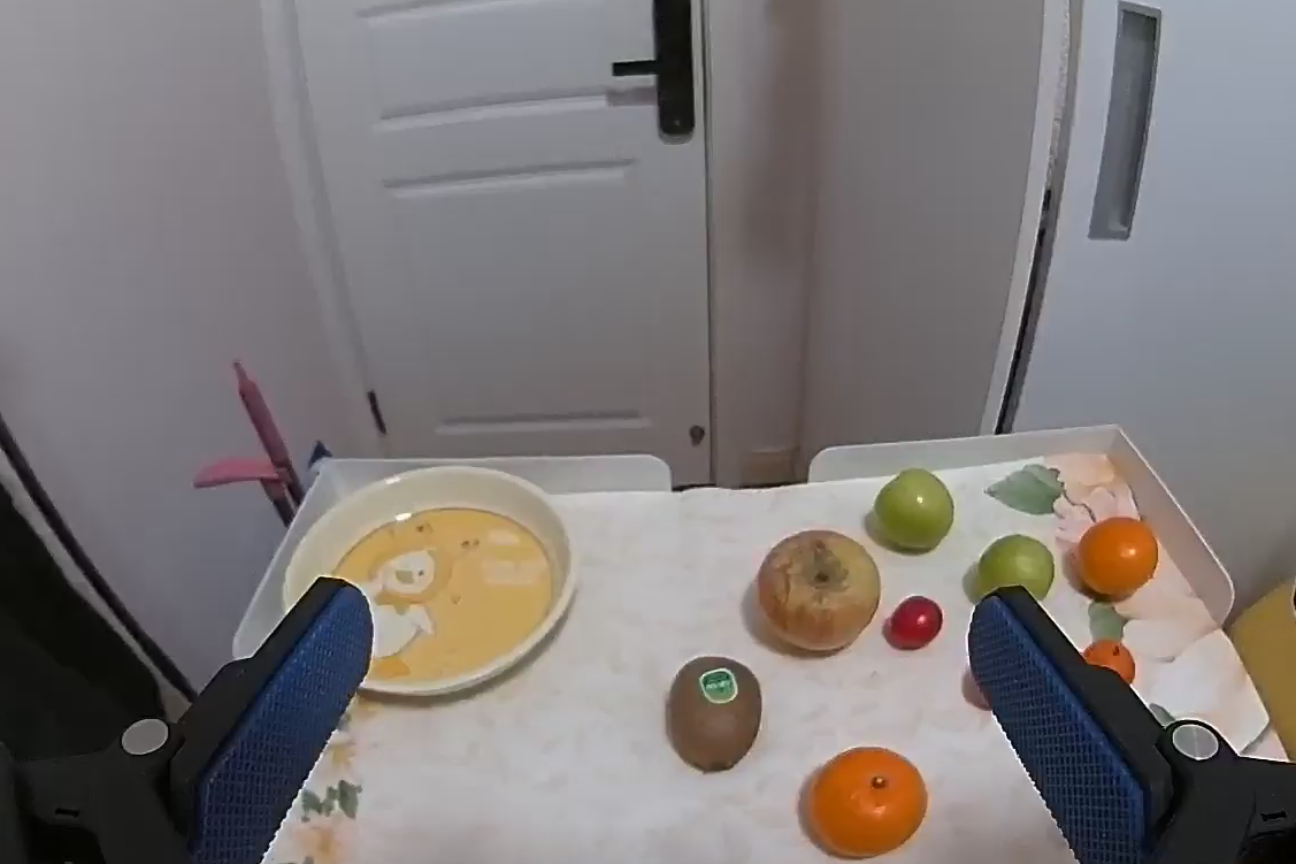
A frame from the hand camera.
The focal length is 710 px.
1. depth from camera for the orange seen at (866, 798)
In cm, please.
around 27.3 cm
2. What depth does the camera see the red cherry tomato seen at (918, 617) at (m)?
around 0.385 m
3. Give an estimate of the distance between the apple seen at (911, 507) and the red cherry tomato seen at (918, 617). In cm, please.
around 8.2 cm
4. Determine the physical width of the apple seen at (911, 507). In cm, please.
around 5.5 cm
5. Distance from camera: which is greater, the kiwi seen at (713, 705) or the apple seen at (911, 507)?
the apple
